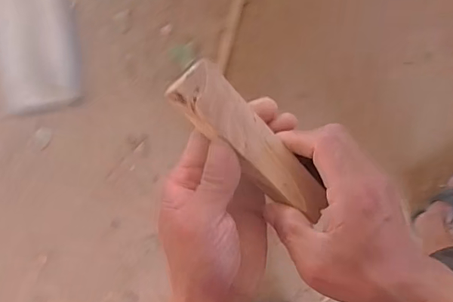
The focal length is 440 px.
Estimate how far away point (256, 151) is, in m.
0.297
